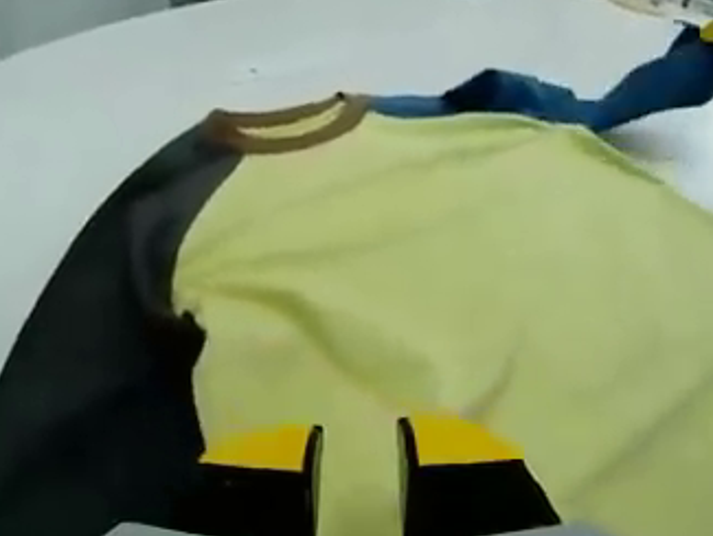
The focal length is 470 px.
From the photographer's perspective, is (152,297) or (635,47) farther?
(635,47)

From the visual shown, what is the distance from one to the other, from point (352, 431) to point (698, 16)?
1847mm

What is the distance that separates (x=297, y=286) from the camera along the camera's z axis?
0.227 metres

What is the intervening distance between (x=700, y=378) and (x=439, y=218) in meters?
0.174

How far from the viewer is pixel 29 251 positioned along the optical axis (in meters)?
0.252

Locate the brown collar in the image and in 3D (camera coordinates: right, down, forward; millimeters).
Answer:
(284, 126), at (-59, -113, 359)

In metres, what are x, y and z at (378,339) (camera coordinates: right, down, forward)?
(0.009, 0.031, 0.202)

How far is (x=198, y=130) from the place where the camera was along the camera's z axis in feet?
1.079

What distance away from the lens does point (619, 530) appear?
13.2 cm

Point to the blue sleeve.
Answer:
(591, 97)

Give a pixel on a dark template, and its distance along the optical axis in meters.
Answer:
(64, 389), 0.179 meters

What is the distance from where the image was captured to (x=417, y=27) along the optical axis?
63.9 centimetres

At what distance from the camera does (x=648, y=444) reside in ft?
0.513

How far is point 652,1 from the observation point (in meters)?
1.099

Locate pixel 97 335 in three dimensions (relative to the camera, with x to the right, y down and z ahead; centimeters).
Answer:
(-12.5, 3.6, 20.1)

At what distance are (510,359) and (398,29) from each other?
0.589 metres

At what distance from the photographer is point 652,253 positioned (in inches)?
9.56

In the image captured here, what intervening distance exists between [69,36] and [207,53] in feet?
1.952

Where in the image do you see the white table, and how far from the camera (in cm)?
(306, 38), 59.4 cm

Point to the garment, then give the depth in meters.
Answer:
[525, 324], 0.209 meters

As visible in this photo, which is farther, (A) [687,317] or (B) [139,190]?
(B) [139,190]

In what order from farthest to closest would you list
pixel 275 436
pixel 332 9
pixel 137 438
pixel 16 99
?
pixel 332 9 > pixel 16 99 > pixel 137 438 > pixel 275 436
